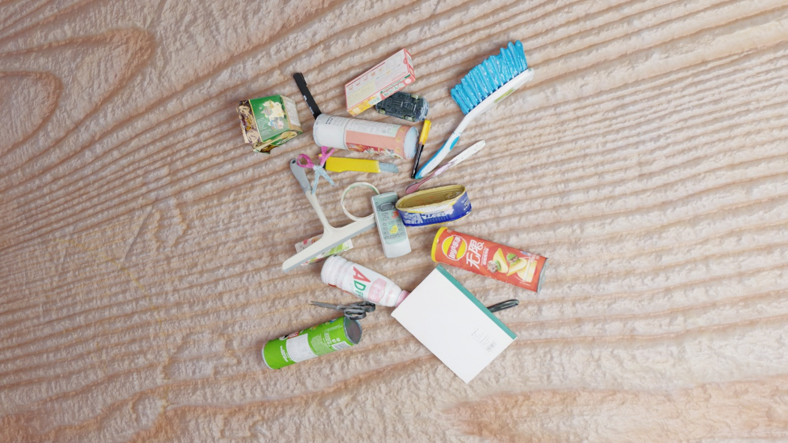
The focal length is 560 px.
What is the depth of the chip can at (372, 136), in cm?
117.3
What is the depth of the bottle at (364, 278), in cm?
119.6
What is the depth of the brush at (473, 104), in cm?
109.2
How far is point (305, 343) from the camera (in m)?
1.225
